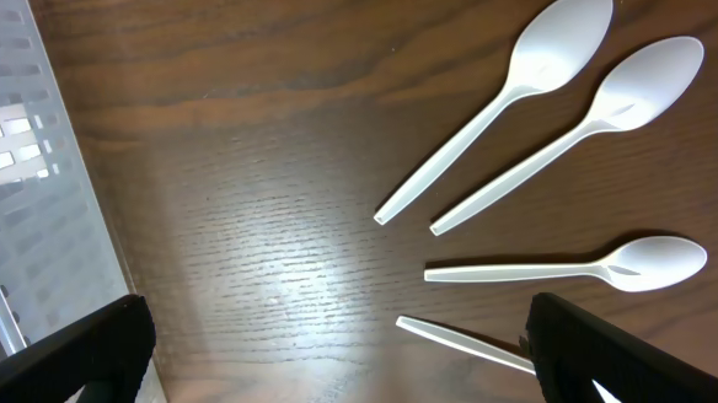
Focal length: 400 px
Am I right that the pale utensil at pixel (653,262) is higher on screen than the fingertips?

yes

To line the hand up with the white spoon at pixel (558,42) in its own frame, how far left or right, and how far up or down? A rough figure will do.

right: 12 cm and up: 5 cm

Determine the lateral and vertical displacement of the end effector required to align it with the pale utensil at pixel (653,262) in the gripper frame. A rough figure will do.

right: 19 cm and down: 7 cm

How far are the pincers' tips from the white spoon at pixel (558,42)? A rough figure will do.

19 cm

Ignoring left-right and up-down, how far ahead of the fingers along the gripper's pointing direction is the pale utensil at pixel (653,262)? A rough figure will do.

12 cm

